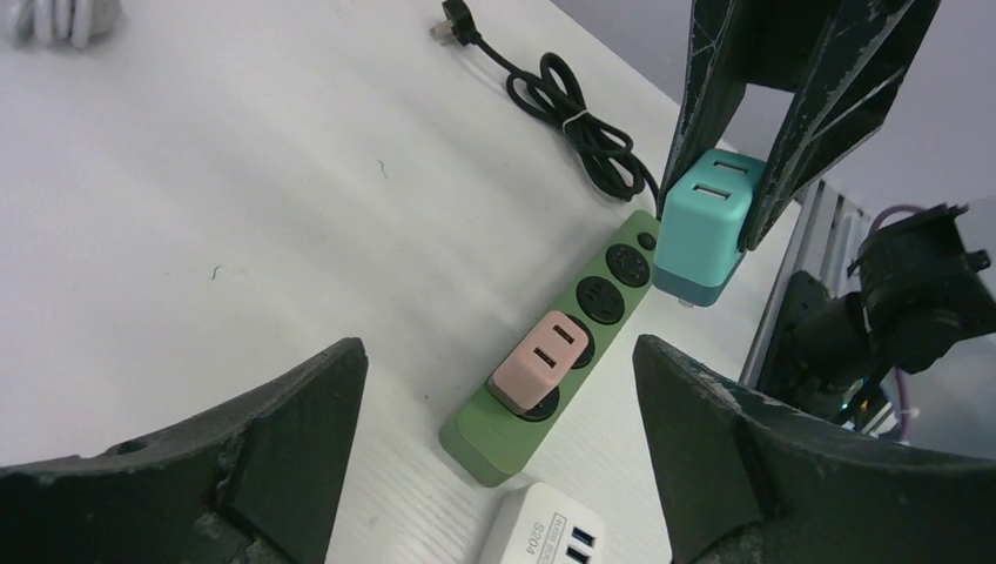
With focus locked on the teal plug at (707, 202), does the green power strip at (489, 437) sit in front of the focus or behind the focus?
behind the focus
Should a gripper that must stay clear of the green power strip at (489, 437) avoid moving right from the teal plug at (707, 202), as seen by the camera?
no
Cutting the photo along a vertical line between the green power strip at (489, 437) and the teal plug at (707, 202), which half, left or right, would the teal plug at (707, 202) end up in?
right
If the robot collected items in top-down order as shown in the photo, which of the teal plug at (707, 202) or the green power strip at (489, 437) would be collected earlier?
the teal plug
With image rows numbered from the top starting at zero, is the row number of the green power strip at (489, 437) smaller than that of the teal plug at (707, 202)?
no
